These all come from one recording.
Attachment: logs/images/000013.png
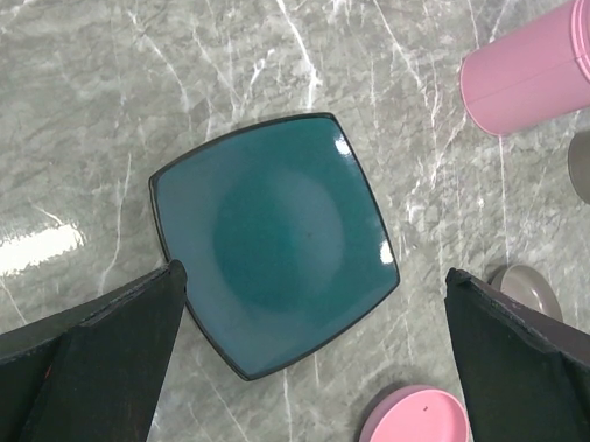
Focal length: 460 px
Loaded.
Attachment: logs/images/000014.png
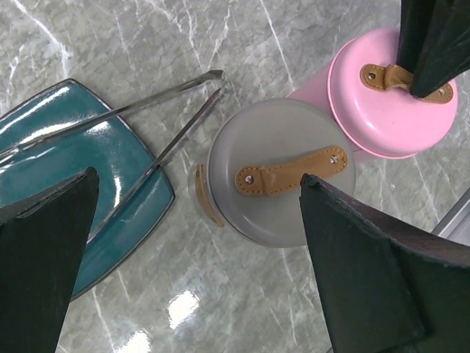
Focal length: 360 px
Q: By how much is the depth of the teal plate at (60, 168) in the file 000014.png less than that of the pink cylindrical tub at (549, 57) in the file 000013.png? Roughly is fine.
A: 0.07 meters
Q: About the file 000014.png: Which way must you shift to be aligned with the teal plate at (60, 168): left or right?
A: left
